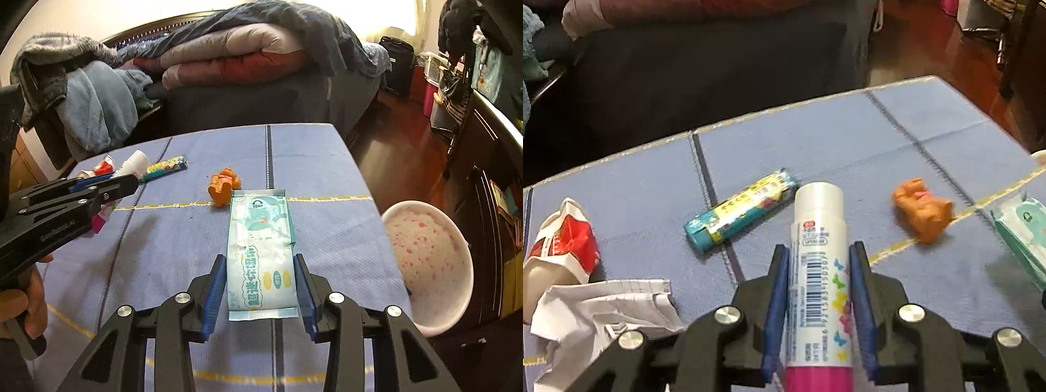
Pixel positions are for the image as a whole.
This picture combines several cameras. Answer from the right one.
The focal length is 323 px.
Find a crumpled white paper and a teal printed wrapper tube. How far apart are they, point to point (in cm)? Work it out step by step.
Crumpled white paper: at (605, 311), depth: about 11.6 cm
Teal printed wrapper tube: at (742, 214), depth: about 19.1 cm
Difference in the image plane: about 6.6 cm
Depth difference = 19.1 - 11.6 = 7.5 cm
Straight-line distance = sqrt(difference in the image plane^2 + depth difference^2) = sqrt(6.6^2 + 7.5^2) = 10.0 cm
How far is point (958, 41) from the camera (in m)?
1.752
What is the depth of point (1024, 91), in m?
1.095
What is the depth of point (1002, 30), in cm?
150.9
